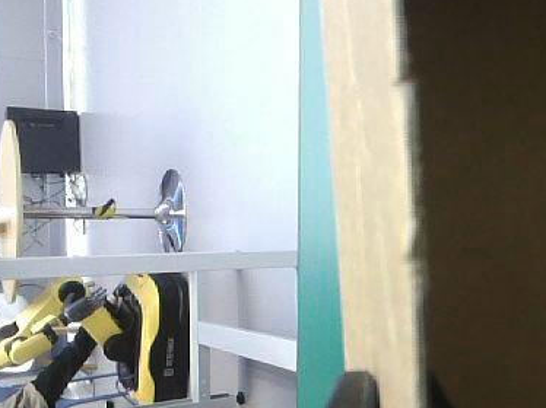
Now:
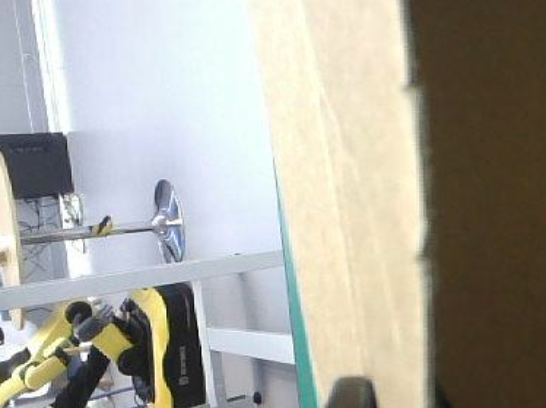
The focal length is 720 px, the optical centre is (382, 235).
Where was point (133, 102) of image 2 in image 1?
[151, 89]
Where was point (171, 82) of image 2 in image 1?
[192, 73]
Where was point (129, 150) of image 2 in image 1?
[141, 136]
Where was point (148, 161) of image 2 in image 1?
[159, 149]
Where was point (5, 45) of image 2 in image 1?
[30, 19]
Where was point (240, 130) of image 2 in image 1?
[255, 128]
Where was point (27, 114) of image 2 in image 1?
[43, 90]
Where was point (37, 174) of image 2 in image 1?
[46, 150]
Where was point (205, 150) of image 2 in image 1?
[217, 144]
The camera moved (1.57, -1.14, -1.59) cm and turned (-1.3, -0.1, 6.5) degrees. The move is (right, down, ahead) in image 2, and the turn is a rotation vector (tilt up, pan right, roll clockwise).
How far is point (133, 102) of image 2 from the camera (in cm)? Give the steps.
Same point in image 1: (151, 89)
Lens distortion: small
With the camera's turn undone = (151, 89) rotated by (1.3, 0.1, -6.5) degrees = (135, 99)
Shift in y = 99 − 102 = -3 px, too small to triangulate
Depth ≈ 320.3 cm
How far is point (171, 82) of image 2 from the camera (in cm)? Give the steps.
Same point in image 1: (192, 73)
Lens distortion: small
With the camera's turn undone = (192, 73) rotated by (1.3, 0.1, -6.5) degrees = (174, 79)
Shift in x = 174 − 171 = 3 px, too small to triangulate
Depth ≈ 284.4 cm
